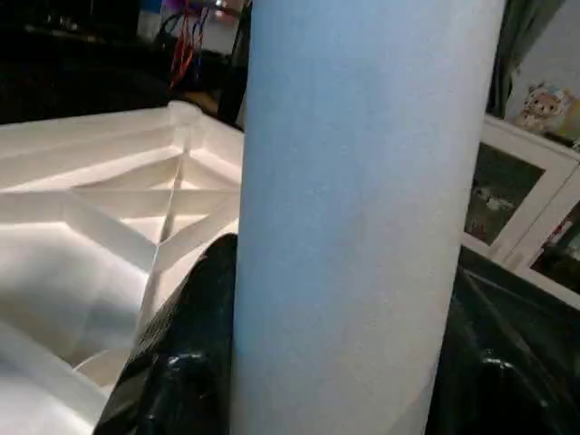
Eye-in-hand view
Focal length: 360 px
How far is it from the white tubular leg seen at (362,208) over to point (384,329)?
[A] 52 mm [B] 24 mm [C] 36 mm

B

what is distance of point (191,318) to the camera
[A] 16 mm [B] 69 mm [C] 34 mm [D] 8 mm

B

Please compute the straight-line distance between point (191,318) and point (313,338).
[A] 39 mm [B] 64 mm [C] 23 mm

C

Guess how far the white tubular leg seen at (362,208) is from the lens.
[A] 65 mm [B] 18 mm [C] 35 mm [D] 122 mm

A

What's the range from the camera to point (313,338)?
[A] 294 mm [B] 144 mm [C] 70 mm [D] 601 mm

C

